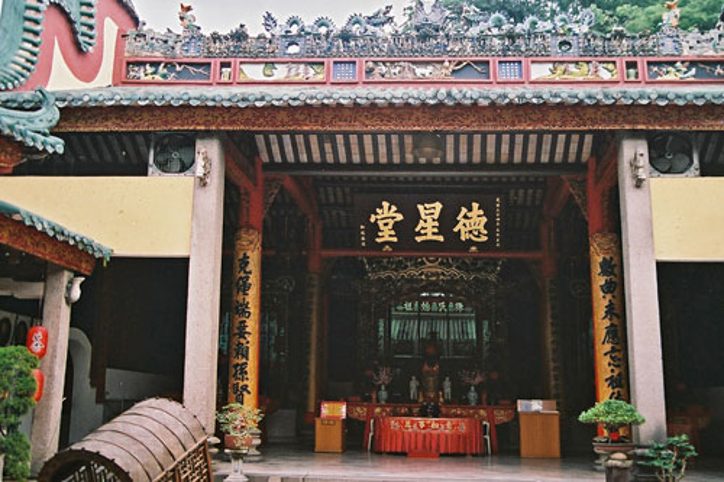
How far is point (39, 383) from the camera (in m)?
7.60
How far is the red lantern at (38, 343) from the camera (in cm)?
785.2
